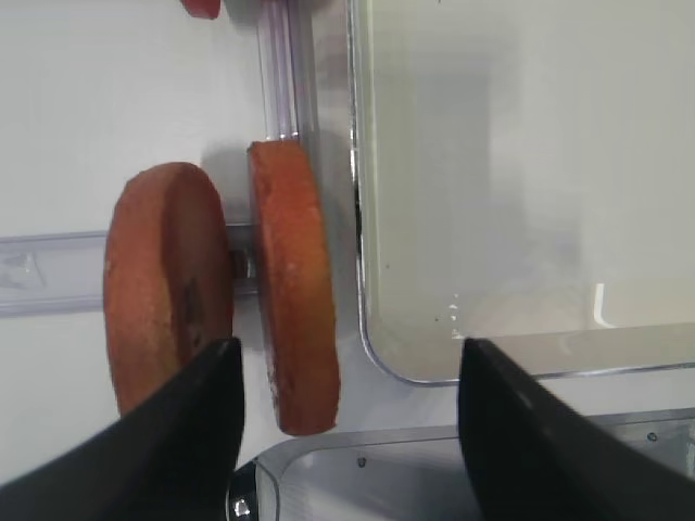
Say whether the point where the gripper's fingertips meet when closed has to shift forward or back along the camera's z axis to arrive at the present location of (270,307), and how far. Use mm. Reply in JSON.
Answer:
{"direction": "forward", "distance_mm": 21}

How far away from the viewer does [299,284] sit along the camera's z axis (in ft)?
0.446

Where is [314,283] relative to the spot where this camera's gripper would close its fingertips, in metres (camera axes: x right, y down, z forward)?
(-0.010, -0.016, 0.016)

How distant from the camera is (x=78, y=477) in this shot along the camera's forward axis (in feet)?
0.220

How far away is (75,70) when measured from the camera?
214 millimetres

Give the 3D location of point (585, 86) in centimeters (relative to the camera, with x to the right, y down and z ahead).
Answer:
(10.0, -6.3, 22.5)

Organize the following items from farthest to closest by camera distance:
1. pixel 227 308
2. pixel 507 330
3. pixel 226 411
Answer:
pixel 507 330 → pixel 227 308 → pixel 226 411

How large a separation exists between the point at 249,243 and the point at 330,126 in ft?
0.200

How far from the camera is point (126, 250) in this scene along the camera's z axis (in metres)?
0.138

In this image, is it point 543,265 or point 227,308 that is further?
point 543,265

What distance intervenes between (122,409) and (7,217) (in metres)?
0.130

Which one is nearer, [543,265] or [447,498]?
[543,265]

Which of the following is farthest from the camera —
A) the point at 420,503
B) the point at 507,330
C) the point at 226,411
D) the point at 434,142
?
the point at 420,503

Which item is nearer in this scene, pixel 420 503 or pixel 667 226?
pixel 667 226

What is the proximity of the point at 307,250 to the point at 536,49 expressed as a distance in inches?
5.76

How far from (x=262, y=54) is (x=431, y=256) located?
0.112 metres

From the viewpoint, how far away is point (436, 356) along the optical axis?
0.242 m

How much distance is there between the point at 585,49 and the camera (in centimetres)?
22.2

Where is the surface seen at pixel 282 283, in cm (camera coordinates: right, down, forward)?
(-1.7, 1.2, 13.6)

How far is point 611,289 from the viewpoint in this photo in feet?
0.807

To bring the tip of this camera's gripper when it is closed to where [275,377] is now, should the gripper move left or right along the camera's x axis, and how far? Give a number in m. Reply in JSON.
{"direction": "left", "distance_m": 0.021}

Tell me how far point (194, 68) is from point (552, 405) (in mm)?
187

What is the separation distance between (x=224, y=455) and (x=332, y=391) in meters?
0.045

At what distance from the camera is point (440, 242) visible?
9.37 inches

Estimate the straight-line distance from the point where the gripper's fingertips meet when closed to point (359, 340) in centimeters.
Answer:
12.6

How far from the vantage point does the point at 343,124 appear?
223 mm

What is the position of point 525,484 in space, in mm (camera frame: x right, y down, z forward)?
(27, 38, 82)
